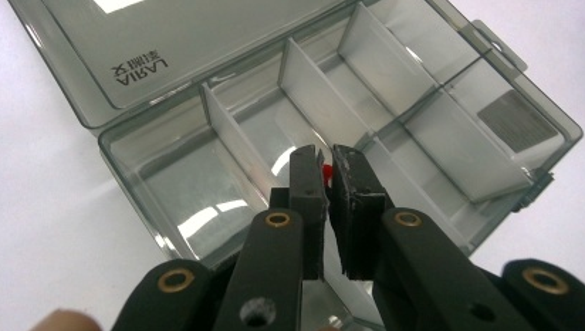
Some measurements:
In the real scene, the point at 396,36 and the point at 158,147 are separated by 6.9 inches, point to point.
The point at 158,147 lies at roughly 6.4 inches from the camera.
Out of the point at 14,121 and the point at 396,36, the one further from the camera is the point at 396,36.
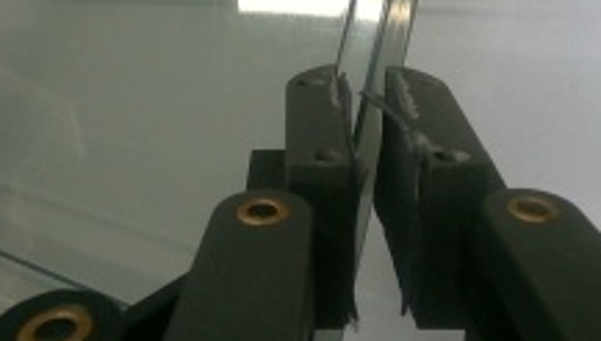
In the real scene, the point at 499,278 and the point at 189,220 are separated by 3.9 inches, point to point.
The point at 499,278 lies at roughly 2.8 inches from the camera.
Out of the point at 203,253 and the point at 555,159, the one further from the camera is the point at 555,159.
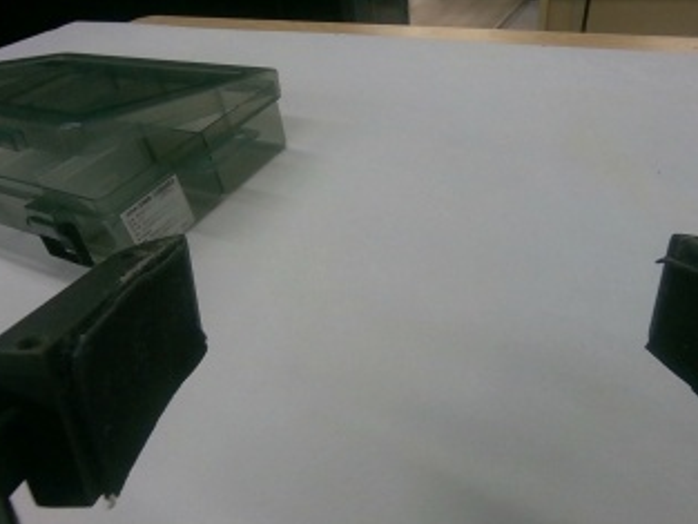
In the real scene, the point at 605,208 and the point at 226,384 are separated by 7.2 inches, point to point.
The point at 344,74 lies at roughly 15.6 inches from the camera.
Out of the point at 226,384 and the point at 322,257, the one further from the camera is the point at 322,257.
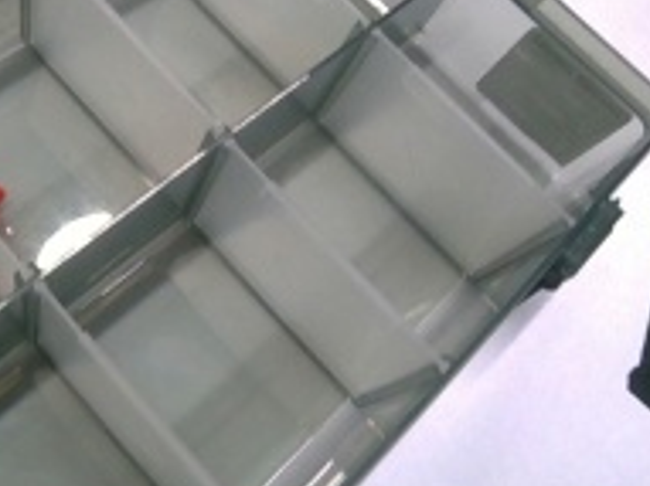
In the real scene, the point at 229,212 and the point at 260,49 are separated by 2.4 inches, point to point.
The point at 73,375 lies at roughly 5.9 inches from the camera.
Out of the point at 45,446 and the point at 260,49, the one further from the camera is the point at 260,49.
